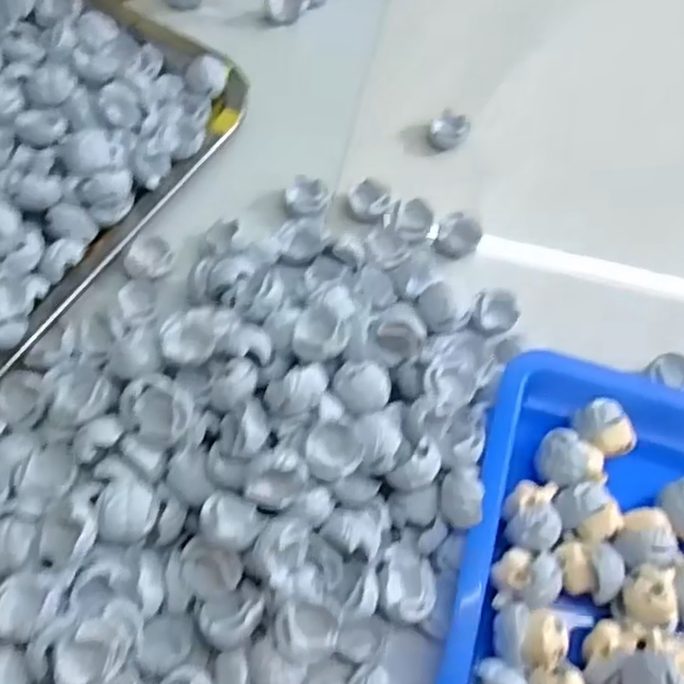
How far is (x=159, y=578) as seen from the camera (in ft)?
0.893

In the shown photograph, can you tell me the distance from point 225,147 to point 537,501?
25.3cm

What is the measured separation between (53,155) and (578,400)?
280 mm

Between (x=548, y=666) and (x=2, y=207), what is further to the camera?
(x=2, y=207)

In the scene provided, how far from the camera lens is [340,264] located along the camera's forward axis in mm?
354

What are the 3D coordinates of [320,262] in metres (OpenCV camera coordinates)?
(-0.011, -0.041, 0.355)

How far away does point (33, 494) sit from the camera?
0.920ft

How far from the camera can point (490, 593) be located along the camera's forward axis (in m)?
0.291

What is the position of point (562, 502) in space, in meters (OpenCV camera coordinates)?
(0.094, 0.068, 0.302)

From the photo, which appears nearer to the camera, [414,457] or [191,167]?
[414,457]

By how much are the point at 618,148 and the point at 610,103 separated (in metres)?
0.031

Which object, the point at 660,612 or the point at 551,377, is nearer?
the point at 660,612

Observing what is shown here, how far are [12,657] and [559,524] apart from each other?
218 millimetres

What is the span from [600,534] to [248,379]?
162 millimetres

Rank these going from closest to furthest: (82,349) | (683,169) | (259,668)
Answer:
(259,668)
(82,349)
(683,169)

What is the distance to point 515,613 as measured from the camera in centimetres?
28.0

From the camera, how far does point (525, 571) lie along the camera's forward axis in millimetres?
285

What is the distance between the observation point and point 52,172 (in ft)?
1.106

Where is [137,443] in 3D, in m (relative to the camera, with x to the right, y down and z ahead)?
(-0.084, 0.041, 0.286)

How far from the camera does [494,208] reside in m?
0.398

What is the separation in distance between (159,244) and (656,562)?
271 mm

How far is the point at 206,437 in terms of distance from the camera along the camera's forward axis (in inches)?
11.60

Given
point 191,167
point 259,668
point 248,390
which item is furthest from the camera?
point 191,167
